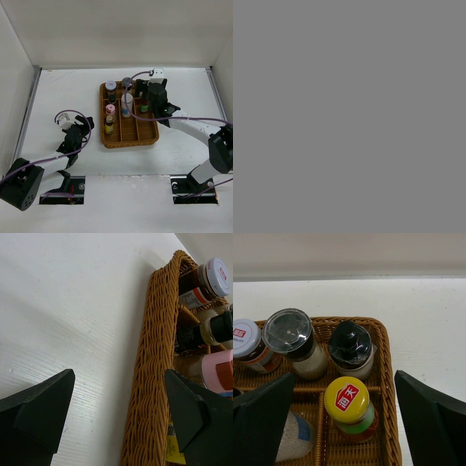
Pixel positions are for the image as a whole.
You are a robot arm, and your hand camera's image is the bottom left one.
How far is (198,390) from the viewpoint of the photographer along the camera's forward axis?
94mm

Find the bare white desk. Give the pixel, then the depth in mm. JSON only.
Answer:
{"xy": [69, 306], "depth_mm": 221}

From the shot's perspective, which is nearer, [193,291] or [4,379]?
[4,379]

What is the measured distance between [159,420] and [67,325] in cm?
14.0

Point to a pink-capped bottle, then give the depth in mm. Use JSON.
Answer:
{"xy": [222, 372], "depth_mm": 195}

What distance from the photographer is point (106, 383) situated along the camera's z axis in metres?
0.228

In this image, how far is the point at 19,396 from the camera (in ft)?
0.300

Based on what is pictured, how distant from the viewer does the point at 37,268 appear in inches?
8.16

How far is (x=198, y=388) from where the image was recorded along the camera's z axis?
0.098 metres

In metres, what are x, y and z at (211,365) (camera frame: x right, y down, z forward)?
(0.105, 0.017, 0.204)

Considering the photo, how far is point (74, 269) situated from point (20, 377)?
14.6 cm

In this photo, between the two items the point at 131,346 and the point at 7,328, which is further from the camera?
the point at 131,346

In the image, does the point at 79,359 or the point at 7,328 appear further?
the point at 79,359

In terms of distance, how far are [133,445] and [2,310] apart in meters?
0.190

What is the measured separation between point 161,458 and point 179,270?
0.982 feet

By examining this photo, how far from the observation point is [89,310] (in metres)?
0.238

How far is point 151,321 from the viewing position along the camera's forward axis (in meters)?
0.280

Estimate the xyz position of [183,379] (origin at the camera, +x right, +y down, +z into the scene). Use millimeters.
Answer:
(41, 18, 115)

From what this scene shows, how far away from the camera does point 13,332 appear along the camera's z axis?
0.177m
